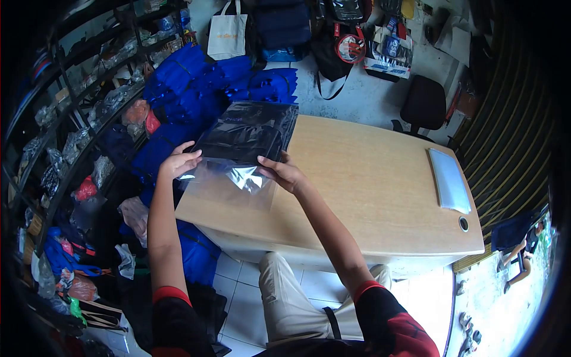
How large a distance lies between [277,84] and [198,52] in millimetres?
659

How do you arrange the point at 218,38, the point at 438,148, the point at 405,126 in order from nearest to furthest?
1. the point at 438,148
2. the point at 218,38
3. the point at 405,126

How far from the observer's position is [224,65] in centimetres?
90.4

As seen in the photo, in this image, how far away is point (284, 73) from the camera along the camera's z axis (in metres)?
0.992

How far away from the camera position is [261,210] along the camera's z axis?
516 millimetres

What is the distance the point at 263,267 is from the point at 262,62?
4.793 feet

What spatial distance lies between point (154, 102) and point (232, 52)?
0.675 m

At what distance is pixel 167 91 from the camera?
798 mm

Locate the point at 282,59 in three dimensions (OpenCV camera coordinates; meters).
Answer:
(-0.009, -0.959, 1.136)

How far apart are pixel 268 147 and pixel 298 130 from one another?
10.09 inches

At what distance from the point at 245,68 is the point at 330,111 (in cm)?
87.0

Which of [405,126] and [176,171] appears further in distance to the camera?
[405,126]

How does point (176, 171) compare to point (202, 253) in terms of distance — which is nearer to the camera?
point (176, 171)

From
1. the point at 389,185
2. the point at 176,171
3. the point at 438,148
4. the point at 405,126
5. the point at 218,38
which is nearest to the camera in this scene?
the point at 176,171

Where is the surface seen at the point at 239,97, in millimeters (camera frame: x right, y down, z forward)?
(-245, -503, 924)

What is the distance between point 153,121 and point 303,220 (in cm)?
118.9

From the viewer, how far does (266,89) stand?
85.1 centimetres

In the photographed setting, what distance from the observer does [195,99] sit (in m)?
1.032

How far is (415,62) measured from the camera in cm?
90.6

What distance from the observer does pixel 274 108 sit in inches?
25.84

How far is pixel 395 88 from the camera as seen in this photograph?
117.0 cm

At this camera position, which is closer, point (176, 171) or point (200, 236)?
point (176, 171)

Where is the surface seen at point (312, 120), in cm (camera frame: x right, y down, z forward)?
(12.2, -28.5, 74.5)
